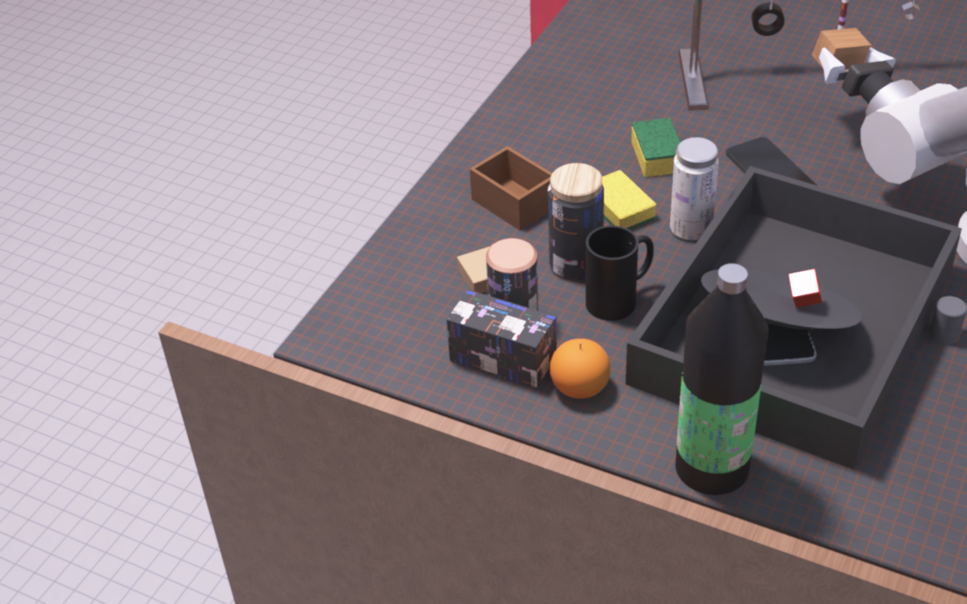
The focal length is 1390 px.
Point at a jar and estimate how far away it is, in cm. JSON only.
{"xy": [693, 187], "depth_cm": 189.2}
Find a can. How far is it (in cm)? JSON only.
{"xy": [513, 272], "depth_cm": 175.4}
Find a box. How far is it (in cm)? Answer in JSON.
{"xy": [502, 338], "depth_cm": 173.1}
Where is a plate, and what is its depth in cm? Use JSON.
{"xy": [783, 306], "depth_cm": 180.1}
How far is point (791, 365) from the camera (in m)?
1.77
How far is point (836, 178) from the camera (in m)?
2.05
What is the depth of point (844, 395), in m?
1.73
